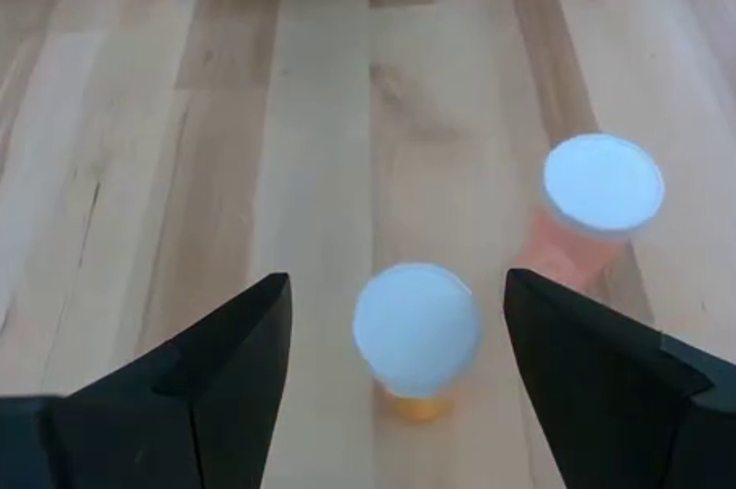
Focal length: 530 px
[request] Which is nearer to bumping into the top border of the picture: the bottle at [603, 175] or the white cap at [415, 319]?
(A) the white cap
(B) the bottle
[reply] (B)
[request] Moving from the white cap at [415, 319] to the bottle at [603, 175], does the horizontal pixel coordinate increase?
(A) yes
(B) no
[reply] (A)
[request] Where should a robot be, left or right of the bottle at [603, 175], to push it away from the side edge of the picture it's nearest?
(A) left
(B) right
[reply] (B)
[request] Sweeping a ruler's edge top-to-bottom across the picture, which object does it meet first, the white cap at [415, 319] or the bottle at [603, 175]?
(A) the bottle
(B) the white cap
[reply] (A)
